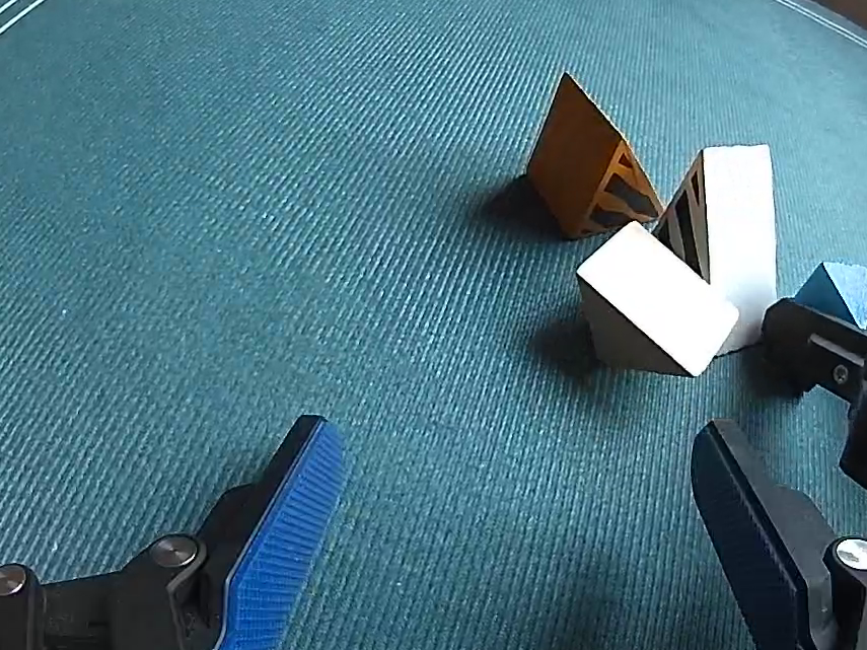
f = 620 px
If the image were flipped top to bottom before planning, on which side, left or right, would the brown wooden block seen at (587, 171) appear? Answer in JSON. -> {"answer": "right"}
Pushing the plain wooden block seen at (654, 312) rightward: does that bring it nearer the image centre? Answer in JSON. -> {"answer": "no"}
